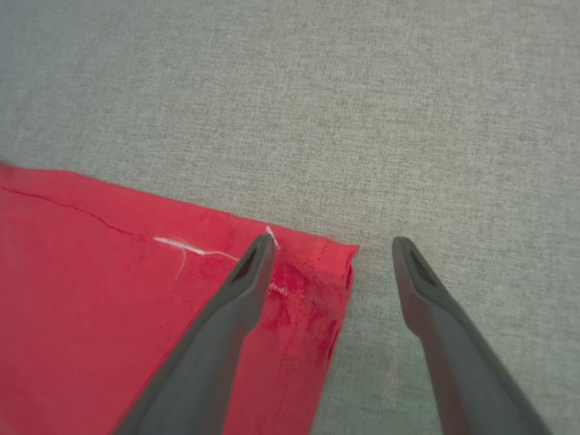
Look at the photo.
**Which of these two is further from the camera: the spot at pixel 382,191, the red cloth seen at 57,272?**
The red cloth seen at 57,272.

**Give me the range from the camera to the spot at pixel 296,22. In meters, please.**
0.158 m.

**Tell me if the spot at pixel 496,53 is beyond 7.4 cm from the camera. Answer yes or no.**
Yes.

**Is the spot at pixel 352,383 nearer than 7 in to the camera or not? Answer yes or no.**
Yes.

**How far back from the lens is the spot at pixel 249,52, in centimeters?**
15.9 cm.

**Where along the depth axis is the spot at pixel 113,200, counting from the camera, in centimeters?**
15.2 cm.

